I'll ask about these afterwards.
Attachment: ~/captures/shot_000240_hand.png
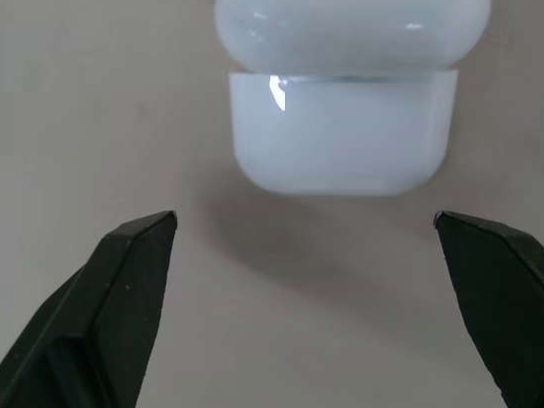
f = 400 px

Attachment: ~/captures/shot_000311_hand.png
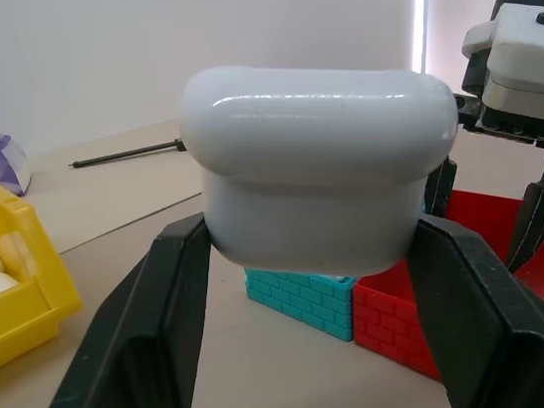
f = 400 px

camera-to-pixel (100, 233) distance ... 33.3 cm.
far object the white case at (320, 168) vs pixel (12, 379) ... Pixel (12, 379).
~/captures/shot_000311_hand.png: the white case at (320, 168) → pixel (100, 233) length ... 30.5 cm.
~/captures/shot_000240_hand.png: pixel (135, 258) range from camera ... 7.4 cm.
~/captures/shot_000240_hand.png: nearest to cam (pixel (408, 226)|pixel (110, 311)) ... Pixel (110, 311).
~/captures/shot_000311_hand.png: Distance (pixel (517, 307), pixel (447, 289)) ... 1.5 cm.
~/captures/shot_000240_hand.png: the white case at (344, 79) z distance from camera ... 8.0 cm.
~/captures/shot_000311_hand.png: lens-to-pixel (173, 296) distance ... 6.6 cm.
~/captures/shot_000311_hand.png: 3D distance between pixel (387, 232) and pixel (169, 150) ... 52.4 cm.
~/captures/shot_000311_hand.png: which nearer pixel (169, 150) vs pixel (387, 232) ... Pixel (387, 232).
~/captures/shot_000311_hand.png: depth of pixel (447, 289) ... 7.6 cm.
